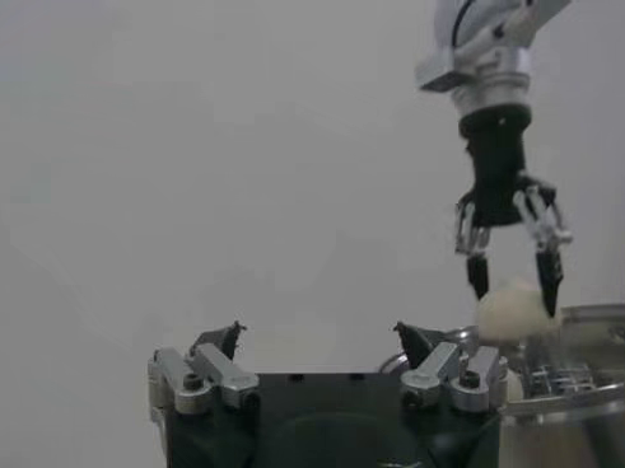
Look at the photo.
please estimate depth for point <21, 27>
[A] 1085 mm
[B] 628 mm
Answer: B
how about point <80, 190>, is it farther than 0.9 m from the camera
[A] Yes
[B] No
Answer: B
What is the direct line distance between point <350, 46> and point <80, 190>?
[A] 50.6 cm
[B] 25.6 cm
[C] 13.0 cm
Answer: A
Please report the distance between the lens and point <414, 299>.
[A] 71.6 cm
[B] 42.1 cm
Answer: A
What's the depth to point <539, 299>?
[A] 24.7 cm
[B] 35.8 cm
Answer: B
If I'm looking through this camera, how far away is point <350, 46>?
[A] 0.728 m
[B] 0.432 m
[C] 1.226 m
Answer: A
